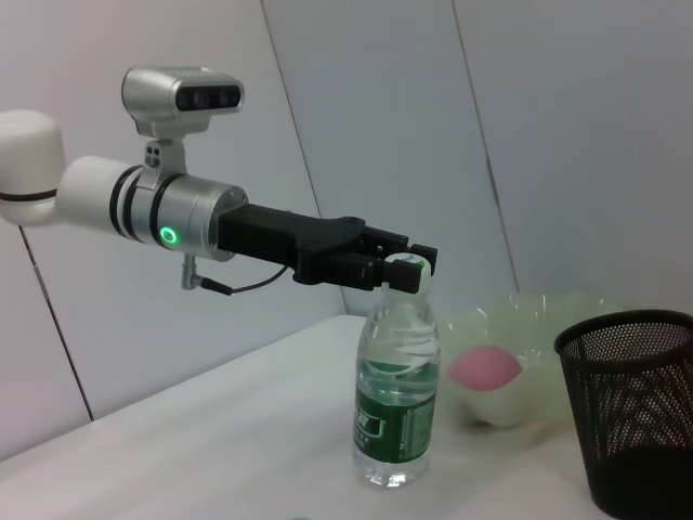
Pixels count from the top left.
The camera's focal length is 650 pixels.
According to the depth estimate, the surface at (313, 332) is 99.2 centimeters from the camera.
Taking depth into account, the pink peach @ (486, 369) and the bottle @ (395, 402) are 10.8 centimeters apart.
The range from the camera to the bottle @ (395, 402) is 45.9 centimeters.
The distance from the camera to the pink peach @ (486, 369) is 53.2 centimeters.
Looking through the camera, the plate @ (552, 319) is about 65.0 centimeters away.
